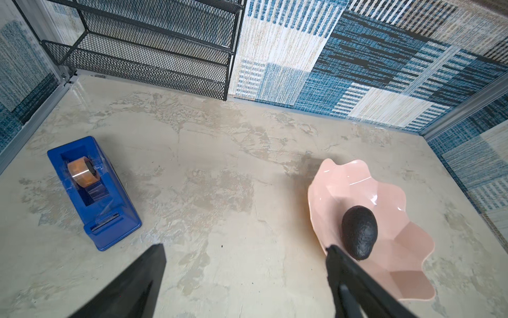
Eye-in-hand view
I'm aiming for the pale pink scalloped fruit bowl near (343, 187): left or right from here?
Right
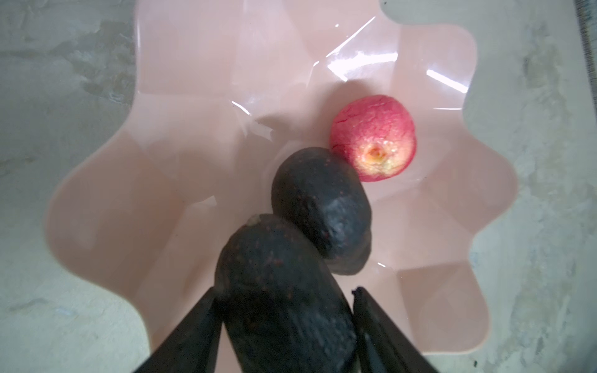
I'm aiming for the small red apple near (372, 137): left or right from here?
Right
